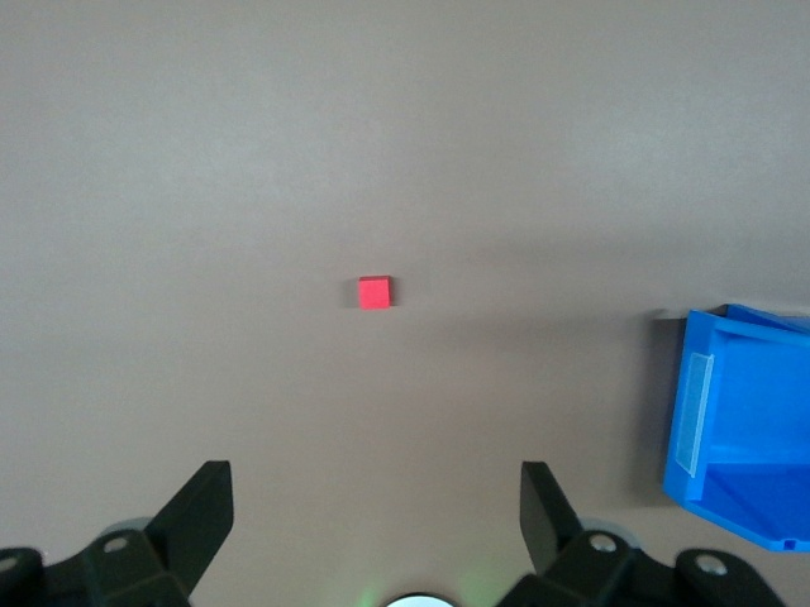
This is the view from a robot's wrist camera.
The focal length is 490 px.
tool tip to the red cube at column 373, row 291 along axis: 42 cm.
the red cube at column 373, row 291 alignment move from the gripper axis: Left 3 cm; up 5 cm.
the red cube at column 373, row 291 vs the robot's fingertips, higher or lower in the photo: Higher.
